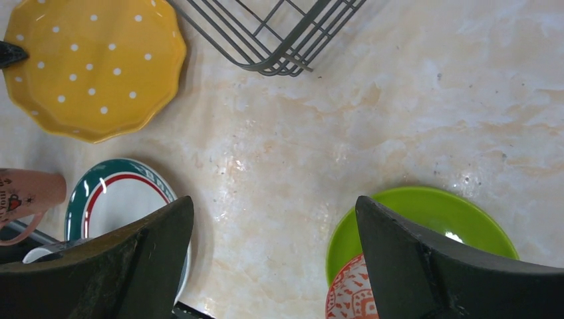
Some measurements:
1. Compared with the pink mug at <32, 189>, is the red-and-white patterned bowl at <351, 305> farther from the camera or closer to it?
Closer
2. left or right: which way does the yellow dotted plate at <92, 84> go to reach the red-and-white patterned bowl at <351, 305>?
Right
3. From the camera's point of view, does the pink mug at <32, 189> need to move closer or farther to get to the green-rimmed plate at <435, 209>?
Closer
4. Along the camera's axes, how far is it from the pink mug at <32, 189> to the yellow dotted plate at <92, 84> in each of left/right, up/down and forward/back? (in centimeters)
Right by 9.4cm; up by 12.6cm; back by 2.5cm
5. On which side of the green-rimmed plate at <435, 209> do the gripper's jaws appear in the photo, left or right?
Left
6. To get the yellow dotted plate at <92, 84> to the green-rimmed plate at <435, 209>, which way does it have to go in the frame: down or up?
Down
